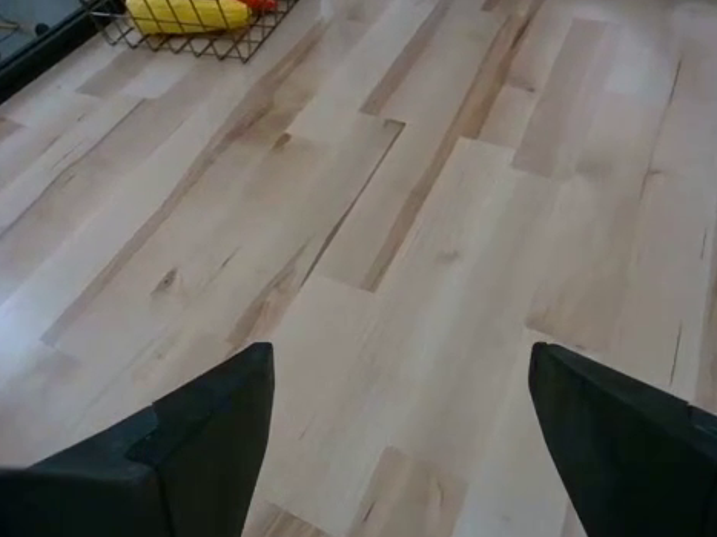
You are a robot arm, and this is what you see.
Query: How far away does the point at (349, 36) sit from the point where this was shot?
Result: 47.5cm
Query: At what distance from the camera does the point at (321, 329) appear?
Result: 29.0cm
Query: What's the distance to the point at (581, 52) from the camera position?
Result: 43.1cm
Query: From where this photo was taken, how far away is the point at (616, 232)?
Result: 31.4cm
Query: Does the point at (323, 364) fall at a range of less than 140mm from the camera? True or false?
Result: false
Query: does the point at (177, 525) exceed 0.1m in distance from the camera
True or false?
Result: false
